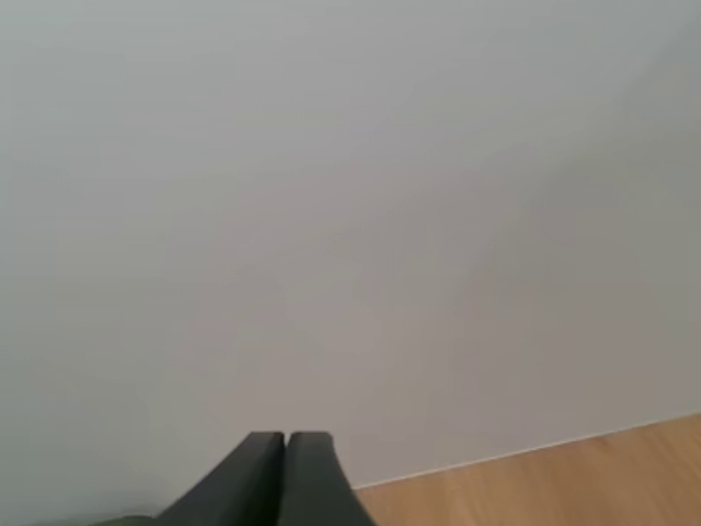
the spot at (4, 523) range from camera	610 mm
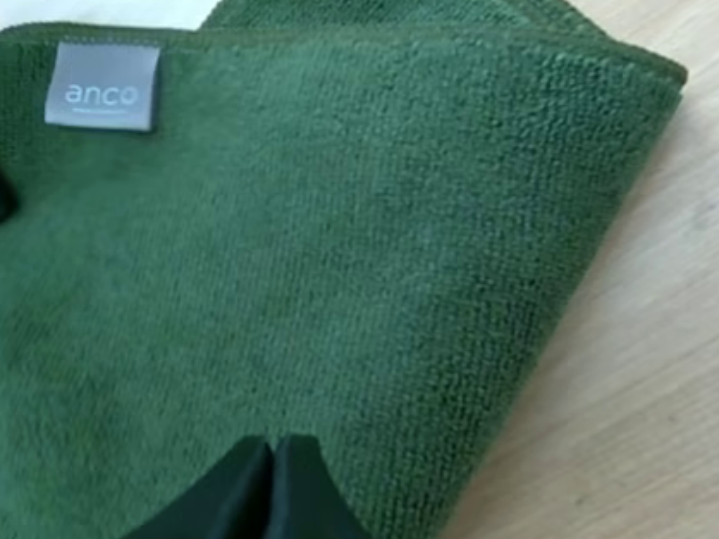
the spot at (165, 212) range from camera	179 mm
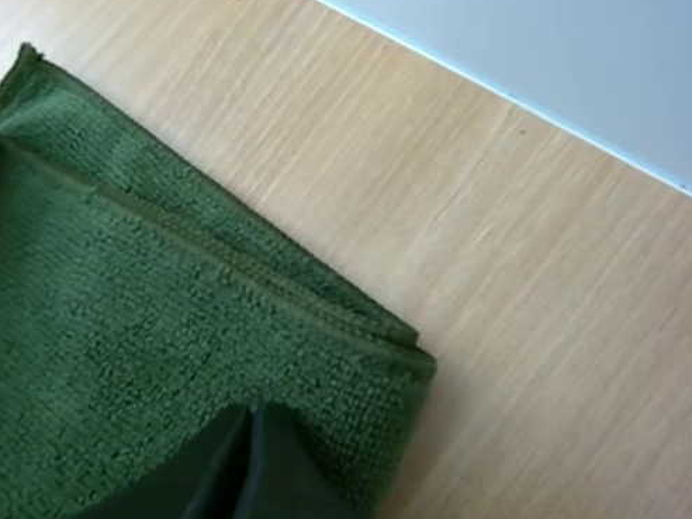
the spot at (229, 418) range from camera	104 mm
